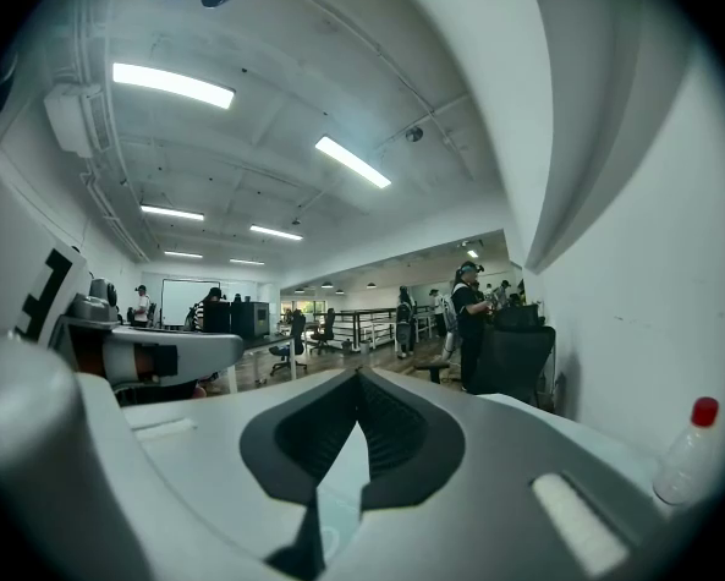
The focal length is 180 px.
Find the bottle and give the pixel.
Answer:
(687, 456)

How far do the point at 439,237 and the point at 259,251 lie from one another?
16.222 feet

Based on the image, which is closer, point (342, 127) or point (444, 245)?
point (342, 127)

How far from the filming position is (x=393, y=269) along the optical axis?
4.71 m

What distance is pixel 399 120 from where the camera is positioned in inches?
58.59

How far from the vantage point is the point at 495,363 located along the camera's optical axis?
3.068 feet

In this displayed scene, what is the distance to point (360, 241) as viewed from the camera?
3.98m

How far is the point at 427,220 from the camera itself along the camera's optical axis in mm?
2949

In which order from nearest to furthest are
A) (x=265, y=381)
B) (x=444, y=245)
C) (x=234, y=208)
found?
(x=265, y=381), (x=444, y=245), (x=234, y=208)

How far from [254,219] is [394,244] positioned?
348.8 centimetres

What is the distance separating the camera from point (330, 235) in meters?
4.58

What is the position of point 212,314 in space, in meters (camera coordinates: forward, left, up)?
(1.654, 1.611, -0.273)

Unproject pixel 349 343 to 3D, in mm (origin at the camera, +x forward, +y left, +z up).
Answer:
(3976, 294, -1158)

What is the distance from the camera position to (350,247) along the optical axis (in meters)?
4.19

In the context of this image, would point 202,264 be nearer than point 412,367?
No

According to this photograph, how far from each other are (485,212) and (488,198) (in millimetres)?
214

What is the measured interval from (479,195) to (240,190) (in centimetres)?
419.8

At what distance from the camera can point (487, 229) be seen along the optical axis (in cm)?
231.0
